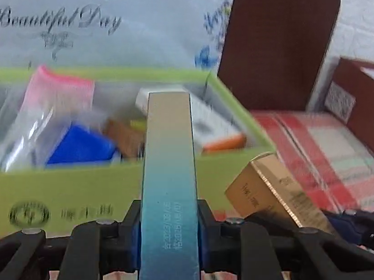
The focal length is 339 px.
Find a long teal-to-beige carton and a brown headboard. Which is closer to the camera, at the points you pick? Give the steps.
Long teal-to-beige carton: pixel (169, 163), depth ~ 13.1 cm
Brown headboard: pixel (279, 36), depth ~ 49.4 cm
Compare the depths: 13.1 < 49.4
Answer: long teal-to-beige carton
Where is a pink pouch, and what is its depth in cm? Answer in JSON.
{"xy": [59, 90], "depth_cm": 32.5}
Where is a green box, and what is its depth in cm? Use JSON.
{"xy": [84, 182], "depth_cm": 24.8}
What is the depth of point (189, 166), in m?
0.131
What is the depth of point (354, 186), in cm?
42.0
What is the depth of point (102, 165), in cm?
24.5
